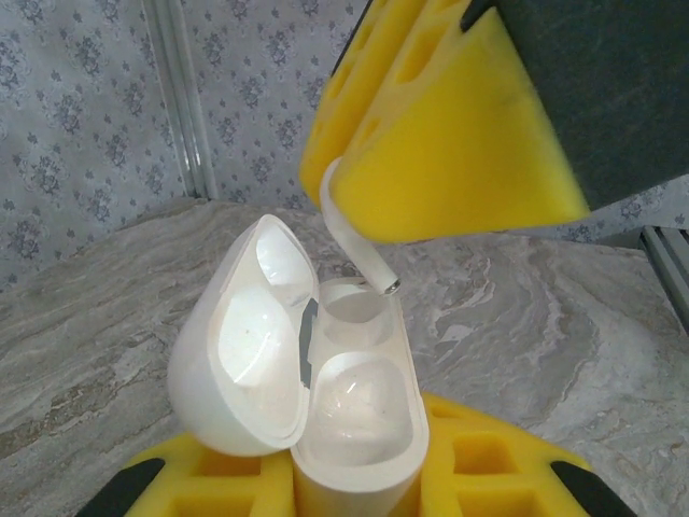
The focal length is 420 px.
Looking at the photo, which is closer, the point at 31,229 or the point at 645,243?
the point at 31,229

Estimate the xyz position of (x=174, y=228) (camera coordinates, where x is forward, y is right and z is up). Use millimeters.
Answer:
(618, -256, 44)

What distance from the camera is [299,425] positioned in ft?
0.201

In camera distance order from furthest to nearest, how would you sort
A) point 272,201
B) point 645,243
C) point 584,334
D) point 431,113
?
point 272,201, point 645,243, point 584,334, point 431,113

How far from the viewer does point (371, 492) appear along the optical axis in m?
0.055

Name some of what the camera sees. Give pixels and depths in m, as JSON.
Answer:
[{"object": "white charging case", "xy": [361, 425], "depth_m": 0.068}]

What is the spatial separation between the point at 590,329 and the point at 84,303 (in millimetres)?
519

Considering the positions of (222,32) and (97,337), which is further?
(222,32)

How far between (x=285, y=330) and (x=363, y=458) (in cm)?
2.5

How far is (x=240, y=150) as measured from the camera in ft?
2.449

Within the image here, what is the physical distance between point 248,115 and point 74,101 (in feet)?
0.819

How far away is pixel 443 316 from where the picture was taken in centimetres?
41.7

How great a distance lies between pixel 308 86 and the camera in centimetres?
65.2

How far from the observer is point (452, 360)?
364 mm

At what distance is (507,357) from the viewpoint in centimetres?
36.6

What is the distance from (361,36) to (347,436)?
92 millimetres

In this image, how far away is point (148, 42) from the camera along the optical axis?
659 mm

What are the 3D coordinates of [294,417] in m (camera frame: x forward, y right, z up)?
(0.062, -0.008, -0.023)
